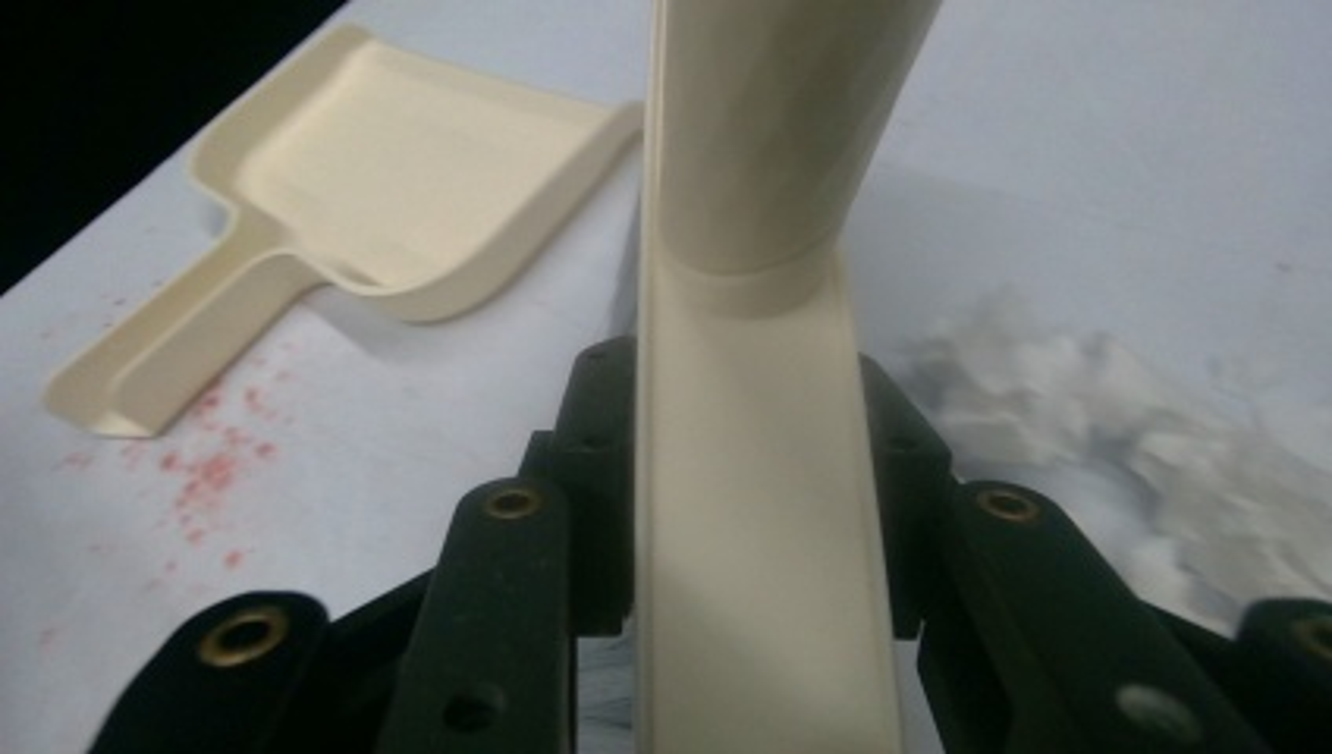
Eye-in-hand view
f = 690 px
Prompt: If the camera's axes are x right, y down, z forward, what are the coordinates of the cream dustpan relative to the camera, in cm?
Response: (-10.1, -7.8, 25.5)

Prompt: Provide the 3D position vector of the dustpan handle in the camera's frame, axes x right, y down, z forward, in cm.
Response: (-15.8, 0.2, 20.0)

